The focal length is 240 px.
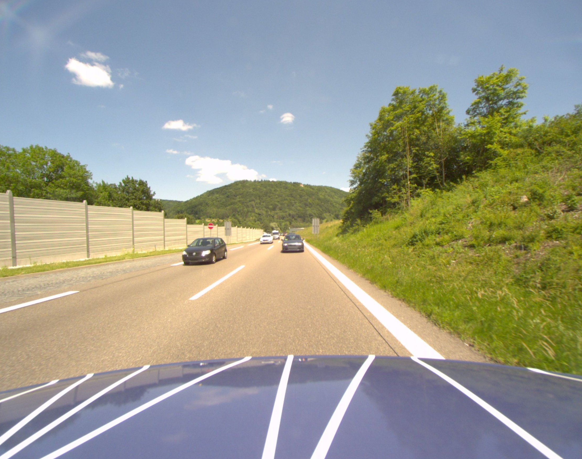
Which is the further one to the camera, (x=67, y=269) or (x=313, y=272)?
(x=67, y=269)

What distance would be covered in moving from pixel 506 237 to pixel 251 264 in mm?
11031

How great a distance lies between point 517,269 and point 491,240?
7.45 feet

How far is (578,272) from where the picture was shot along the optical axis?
5026mm

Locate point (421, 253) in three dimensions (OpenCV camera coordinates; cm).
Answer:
(565, 106, 1038)

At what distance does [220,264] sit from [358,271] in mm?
8329

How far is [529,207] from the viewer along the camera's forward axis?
33.4 feet

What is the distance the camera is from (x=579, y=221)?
7.82m

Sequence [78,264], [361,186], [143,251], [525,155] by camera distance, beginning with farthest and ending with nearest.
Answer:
1. [361,186]
2. [143,251]
3. [525,155]
4. [78,264]

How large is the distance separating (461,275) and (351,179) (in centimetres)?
3388

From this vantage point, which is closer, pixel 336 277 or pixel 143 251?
pixel 336 277

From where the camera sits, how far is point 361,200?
2912cm

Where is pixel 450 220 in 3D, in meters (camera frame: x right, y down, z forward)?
(8.69, -0.45, 13.10)

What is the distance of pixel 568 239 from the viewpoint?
665cm

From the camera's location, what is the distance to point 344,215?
4741 centimetres

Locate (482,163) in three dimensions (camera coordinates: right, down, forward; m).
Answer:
(17.12, -5.86, 21.59)

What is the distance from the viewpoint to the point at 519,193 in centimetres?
1182

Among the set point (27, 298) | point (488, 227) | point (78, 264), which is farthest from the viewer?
point (78, 264)

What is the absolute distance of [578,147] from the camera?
13.2m

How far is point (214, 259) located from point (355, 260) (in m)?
7.55

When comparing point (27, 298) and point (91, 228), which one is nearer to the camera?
point (27, 298)

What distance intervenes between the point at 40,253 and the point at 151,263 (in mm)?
6205

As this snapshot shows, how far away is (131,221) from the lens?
20936 mm
